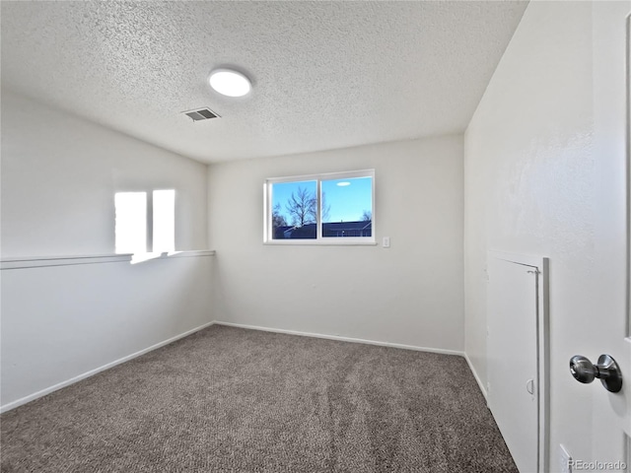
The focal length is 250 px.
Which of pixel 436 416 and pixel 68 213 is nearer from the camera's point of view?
pixel 436 416

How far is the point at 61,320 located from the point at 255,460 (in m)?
2.01

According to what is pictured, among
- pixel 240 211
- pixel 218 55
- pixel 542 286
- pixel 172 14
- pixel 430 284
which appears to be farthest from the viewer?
pixel 240 211

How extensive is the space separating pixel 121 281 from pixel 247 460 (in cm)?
213

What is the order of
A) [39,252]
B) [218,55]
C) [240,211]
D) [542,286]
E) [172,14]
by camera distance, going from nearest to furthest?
1. [542,286]
2. [172,14]
3. [218,55]
4. [39,252]
5. [240,211]

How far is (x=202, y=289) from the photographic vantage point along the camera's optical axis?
3602 mm

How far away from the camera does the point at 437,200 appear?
2.78m

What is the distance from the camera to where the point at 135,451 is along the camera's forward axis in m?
1.46

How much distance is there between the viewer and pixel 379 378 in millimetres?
2221

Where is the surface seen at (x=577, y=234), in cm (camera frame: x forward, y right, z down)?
(87, 91, -1)

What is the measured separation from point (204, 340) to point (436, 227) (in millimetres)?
3072

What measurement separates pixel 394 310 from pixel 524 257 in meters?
1.86

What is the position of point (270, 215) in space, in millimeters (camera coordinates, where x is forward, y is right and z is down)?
(3582, -637, -301)

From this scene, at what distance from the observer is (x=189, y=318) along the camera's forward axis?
338 centimetres

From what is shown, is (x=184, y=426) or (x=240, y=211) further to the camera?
(x=240, y=211)

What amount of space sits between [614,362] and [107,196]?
340 cm

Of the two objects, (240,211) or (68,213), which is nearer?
(68,213)

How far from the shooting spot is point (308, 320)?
3.27 meters

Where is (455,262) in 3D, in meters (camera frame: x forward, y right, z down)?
(2.72, 1.51, 0.28)

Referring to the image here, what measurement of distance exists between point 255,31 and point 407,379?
9.04 feet

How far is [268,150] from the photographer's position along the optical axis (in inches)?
127

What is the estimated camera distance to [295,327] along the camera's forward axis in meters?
3.33

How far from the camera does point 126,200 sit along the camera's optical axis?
2680mm
